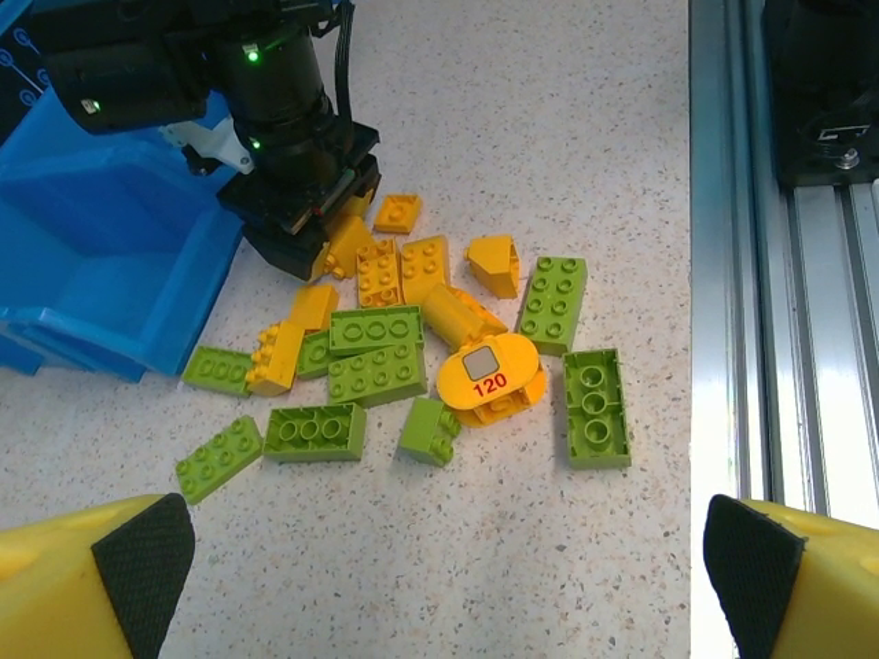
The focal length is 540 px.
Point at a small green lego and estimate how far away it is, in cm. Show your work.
Position in the image: (322, 433)
Endpoints: (313, 407), (315, 460)
Apparent size = √((315 - 313)² + (460 - 407)²) = 53 px
True size ≈ 3.7 cm
Distance from the camera = focal length × true size / apparent size = 540 × 3.7 / 53 = 37.7 cm
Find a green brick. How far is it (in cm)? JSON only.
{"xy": [236, 446], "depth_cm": 37.2}
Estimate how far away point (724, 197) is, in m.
0.361
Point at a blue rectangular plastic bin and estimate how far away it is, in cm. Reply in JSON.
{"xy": [117, 246], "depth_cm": 51.9}
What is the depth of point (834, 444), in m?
0.268
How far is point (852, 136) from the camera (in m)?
0.336
